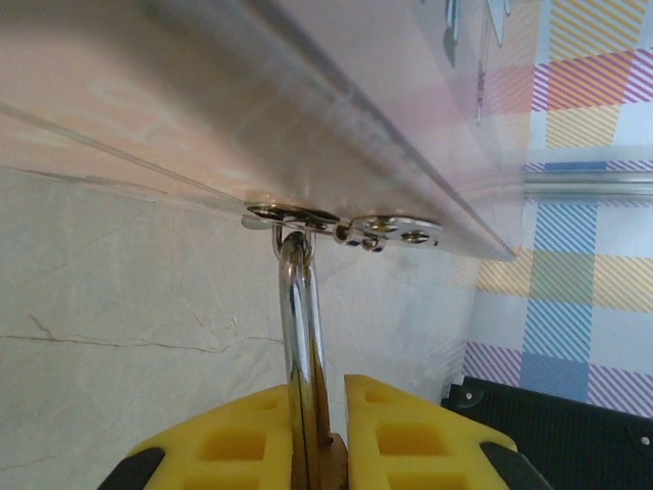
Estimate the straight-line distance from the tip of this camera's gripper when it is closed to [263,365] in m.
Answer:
0.075

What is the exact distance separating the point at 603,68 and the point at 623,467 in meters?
0.447

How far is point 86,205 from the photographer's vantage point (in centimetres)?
9.5

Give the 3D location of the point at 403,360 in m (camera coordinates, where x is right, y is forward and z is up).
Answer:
(0.068, 0.329, -0.094)

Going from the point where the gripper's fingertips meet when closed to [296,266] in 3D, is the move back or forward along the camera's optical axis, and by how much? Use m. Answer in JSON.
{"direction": "back", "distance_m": 0.020}

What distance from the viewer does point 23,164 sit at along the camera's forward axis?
7.6cm

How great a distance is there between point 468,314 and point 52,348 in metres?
0.578

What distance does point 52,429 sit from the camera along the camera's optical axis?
3.66 inches

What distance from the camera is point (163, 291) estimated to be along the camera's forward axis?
0.384 ft

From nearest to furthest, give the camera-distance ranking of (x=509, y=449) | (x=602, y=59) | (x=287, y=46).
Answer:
(x=287, y=46)
(x=509, y=449)
(x=602, y=59)

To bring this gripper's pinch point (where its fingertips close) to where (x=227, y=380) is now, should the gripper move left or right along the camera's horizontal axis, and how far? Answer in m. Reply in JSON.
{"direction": "left", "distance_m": 0.035}

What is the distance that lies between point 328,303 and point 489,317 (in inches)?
21.33

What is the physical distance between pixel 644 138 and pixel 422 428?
0.704 metres

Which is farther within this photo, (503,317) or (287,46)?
(503,317)

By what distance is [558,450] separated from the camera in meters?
0.396

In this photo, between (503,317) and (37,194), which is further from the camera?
(503,317)

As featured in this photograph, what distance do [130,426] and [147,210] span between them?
2.38 inches

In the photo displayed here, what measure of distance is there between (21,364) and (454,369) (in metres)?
0.528

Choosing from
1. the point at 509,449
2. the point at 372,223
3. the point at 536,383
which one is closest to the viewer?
the point at 509,449

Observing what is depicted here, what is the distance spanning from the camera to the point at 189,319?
127mm

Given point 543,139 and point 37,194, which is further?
point 543,139

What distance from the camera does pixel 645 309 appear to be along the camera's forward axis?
580mm

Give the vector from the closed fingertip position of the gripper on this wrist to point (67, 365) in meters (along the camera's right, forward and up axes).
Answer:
(-0.061, 0.002, 0.007)

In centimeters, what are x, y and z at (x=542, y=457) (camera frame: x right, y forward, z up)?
(22.3, 39.8, -21.3)

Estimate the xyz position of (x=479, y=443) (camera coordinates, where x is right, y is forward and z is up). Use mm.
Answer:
(25, 62, -31)

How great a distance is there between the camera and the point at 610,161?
2.091 feet

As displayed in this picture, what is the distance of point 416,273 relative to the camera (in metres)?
0.340
